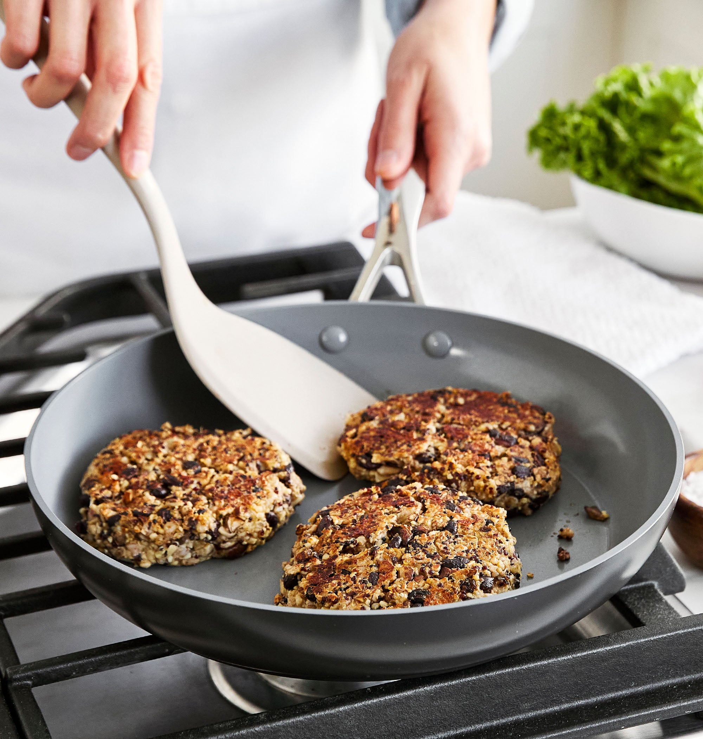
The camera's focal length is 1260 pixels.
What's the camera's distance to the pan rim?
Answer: 44.3 cm
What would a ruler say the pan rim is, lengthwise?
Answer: 24.6 cm
